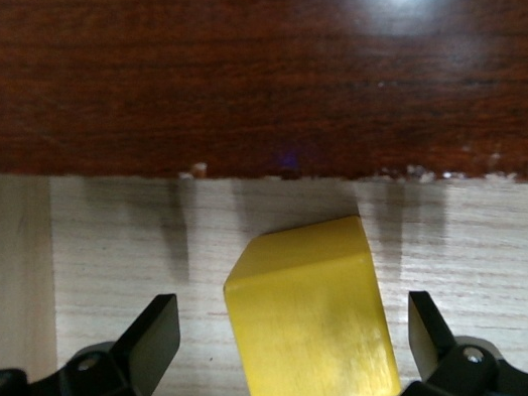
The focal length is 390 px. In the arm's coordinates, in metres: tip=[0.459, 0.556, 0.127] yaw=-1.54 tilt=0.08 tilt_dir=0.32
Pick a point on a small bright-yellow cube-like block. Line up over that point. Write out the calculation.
Small bright-yellow cube-like block: at (307, 312)
Spot straight below the gripper: (294, 299)
Gap right in the image ≈ 0.008 m
Gap up in the image ≈ 0.013 m, after correcting for the viewing angle (in raw pixels, the point is below the landing spot)
Image right, in the arm's axes = (cos(yaw), sin(yaw)) = (cos(-1.54), sin(-1.54)) = (0.031, -1.000)
Image up, in the arm's axes = (-sin(yaw), cos(yaw)) = (1.000, 0.031)
Move = gap right × image right + gap up × image up = 0.008 × (0.031, -1.000) + 0.013 × (1.000, 0.031) = (0.013, -0.008) m
Goal = tip + move = (0.459, 0.556) + (0.013, -0.008) = (0.472, 0.548) m
Length of the move = √(0.013² + (-0.008)²) = 0.015 m
Lined up already (within 0.02 m)? 0.015 < 0.02, so yes
